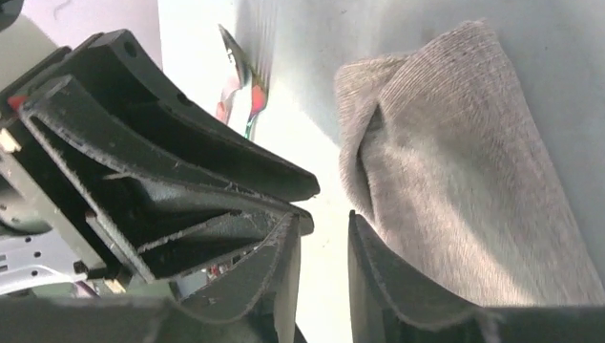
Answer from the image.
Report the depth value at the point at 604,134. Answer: approximately 0.111 metres
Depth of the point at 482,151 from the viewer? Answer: approximately 0.131 metres
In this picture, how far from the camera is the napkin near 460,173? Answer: approximately 0.140 metres
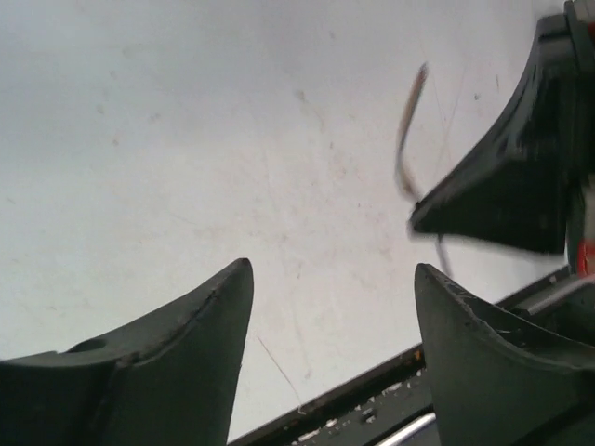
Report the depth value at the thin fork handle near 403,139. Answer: approximately 0.410 metres
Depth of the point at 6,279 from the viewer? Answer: approximately 0.266 metres
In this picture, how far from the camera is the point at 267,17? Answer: approximately 0.345 metres
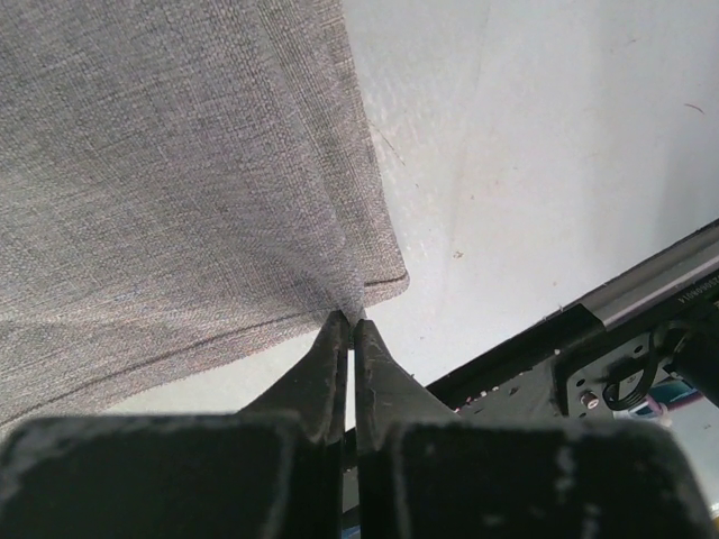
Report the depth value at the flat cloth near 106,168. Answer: approximately 0.134 metres
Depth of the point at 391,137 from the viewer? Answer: approximately 0.161 metres
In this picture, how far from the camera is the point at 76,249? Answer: approximately 0.144 metres
